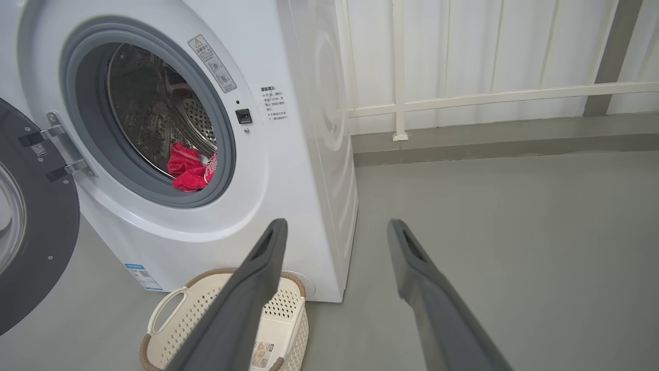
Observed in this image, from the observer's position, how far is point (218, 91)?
38.3 cm

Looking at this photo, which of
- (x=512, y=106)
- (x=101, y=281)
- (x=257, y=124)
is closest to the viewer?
(x=257, y=124)

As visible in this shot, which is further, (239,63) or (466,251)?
(466,251)

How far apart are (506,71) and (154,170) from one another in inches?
54.70

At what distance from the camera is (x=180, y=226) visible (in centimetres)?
57.3

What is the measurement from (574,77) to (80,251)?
224.8 centimetres

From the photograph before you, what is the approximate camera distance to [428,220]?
836 millimetres

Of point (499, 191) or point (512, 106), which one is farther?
point (512, 106)

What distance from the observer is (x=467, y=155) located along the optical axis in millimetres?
1130

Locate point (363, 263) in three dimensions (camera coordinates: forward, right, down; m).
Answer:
(0.729, 0.101, 0.163)

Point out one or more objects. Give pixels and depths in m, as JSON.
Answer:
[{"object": "white railing", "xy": [469, 100], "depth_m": 1.161}]

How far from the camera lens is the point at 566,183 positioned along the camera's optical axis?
0.875 m

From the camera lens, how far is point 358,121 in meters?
1.383

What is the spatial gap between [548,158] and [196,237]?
134.5cm

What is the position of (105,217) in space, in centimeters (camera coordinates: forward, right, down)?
(57.9, -52.2, 2.6)

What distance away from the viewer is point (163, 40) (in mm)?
355

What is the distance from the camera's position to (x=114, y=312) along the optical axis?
727 millimetres

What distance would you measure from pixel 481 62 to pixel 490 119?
12.19 inches
